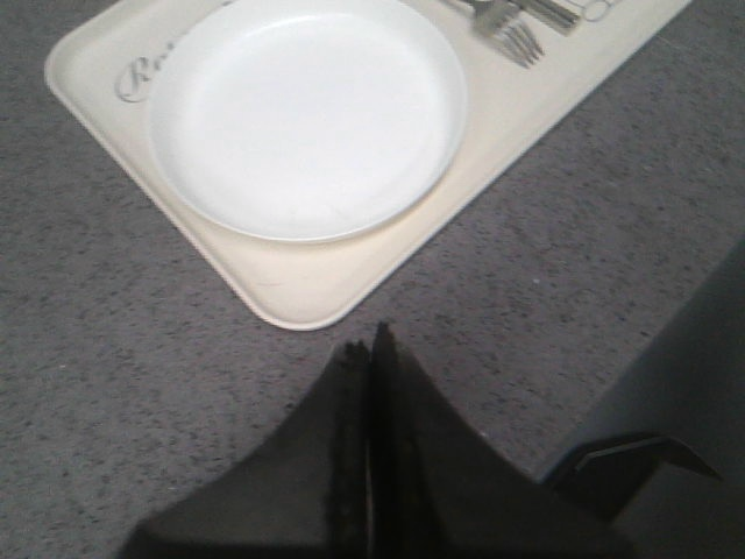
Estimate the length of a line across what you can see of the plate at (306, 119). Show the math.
Actual size ≈ 18.3 cm
Opposite edges: (148, 120), (465, 120)
Size in the image = 465 − 148 = 317 px
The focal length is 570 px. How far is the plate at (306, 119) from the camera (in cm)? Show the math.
Distance = focal length × actual size ÷ size in the image = 570 × 18.3 ÷ 317 = 32.9 cm
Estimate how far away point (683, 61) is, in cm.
34.9
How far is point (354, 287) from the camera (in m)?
0.30
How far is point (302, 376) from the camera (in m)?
0.28
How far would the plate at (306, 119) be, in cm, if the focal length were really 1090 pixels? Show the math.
Distance = focal length × actual size ÷ size in the image = 1090 × 18.3 ÷ 317 = 62.9 cm
